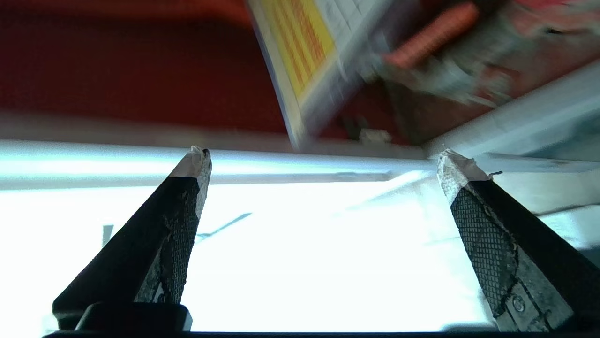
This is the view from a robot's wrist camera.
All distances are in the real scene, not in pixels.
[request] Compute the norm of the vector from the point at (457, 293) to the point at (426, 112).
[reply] 122.1cm
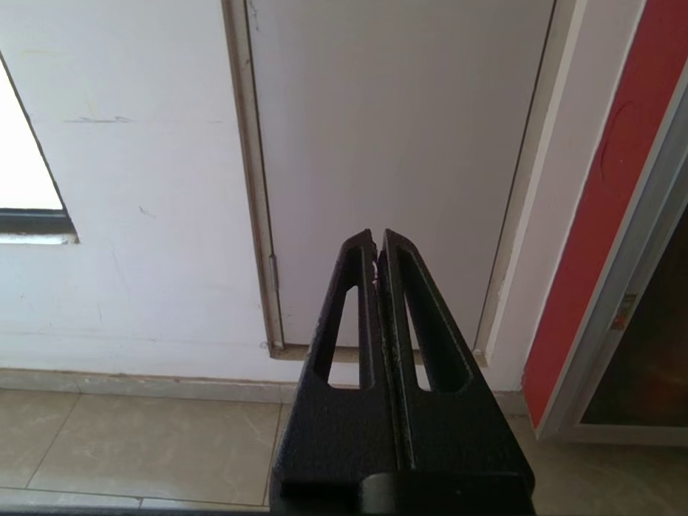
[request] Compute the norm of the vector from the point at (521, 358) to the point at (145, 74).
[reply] 103.9cm
